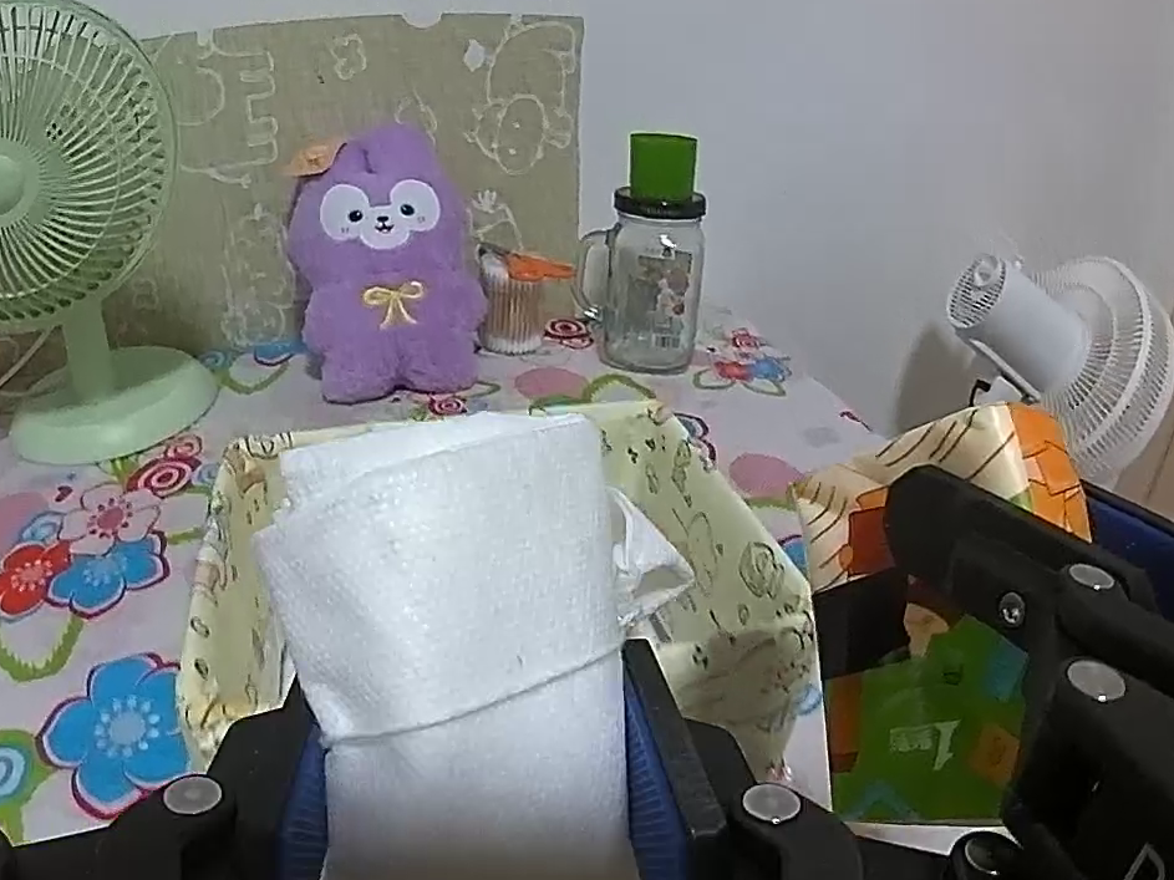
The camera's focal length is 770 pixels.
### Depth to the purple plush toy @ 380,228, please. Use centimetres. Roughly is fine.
55 centimetres.

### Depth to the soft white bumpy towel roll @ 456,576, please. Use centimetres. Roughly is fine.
9 centimetres.

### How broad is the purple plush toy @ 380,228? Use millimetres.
Around 125 millimetres, I'd say.

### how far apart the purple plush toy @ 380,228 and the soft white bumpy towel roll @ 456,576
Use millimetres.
It comes to 496 millimetres.

